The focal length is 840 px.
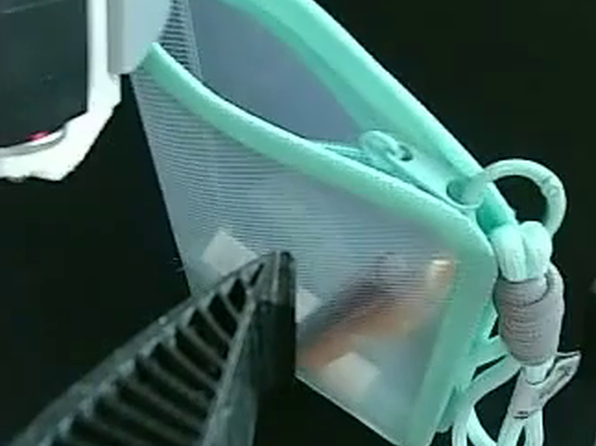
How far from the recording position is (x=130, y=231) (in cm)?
42.2

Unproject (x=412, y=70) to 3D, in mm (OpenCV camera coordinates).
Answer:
(68, -90, 487)

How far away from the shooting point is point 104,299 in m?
0.40

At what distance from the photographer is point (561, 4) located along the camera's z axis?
50.3 cm

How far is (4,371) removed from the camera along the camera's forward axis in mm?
384

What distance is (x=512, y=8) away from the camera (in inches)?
19.82

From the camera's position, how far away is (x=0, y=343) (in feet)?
1.28

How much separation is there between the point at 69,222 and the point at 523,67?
0.887 ft

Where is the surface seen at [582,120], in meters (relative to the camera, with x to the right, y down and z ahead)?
(0.162, -0.058, 0.467)

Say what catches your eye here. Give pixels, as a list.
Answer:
- pouch (299, 198)

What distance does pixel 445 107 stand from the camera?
18.69 inches

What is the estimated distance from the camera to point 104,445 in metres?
0.10
